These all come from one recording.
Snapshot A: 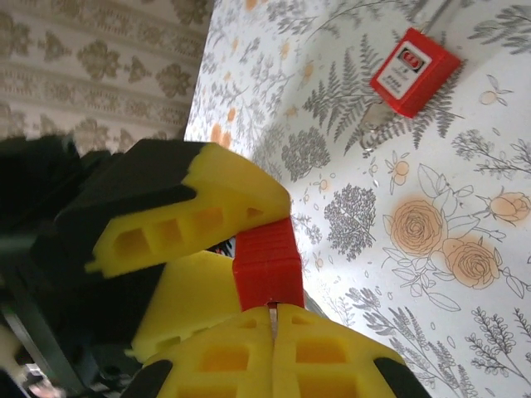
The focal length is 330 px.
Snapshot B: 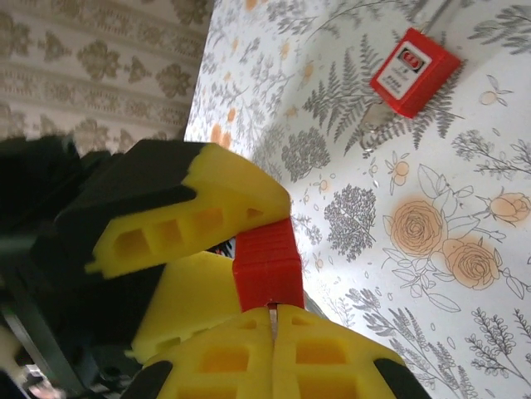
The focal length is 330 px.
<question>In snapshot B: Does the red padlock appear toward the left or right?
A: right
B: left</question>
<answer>A: right</answer>
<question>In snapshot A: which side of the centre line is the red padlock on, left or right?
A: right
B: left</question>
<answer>A: right</answer>
